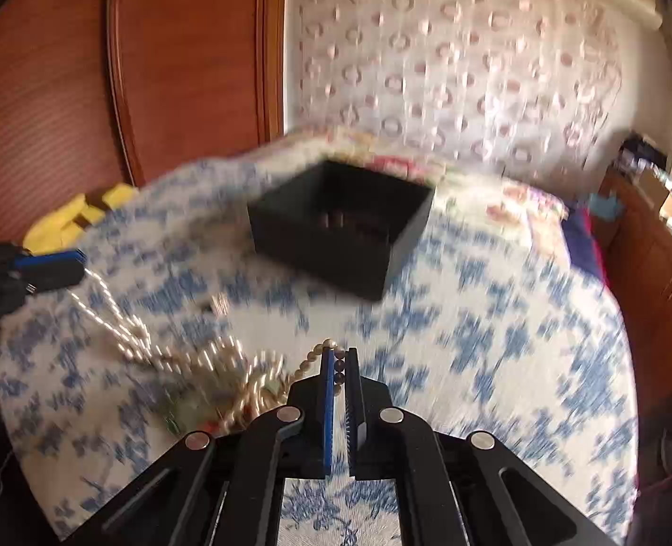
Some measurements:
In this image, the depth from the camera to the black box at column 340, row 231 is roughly 8 in.
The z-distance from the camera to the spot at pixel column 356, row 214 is 13 in.
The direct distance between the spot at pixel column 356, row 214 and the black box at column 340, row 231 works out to 5 in.
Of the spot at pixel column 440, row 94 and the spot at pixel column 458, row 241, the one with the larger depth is the spot at pixel column 440, row 94.
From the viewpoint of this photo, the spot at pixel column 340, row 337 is 8 in away.
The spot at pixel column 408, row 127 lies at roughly 73 in from the camera.
